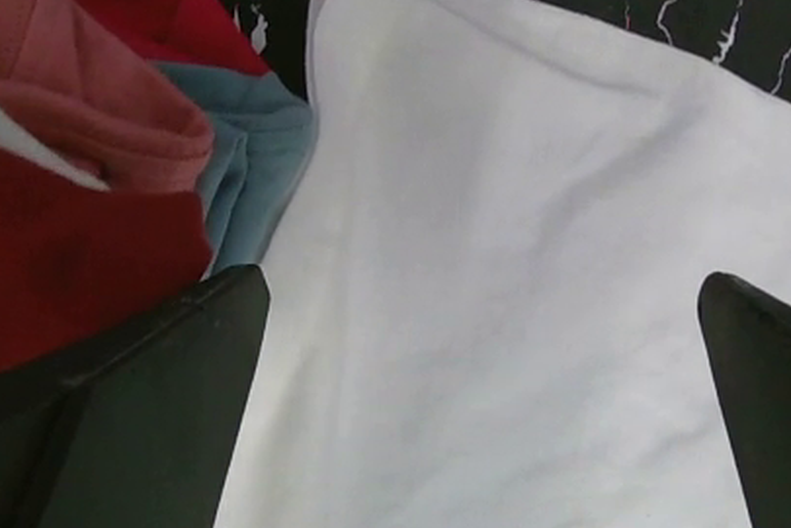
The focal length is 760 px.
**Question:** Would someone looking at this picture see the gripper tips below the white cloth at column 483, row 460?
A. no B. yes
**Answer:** A

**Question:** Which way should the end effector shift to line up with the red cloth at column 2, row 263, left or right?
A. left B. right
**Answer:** A

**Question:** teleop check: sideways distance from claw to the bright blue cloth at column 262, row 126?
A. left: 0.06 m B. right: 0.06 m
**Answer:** A

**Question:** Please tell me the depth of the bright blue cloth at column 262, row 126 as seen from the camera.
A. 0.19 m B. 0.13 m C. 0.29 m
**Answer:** A

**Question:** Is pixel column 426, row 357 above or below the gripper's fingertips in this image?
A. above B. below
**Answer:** B

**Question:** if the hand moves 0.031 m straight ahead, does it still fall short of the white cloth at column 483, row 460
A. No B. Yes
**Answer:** A

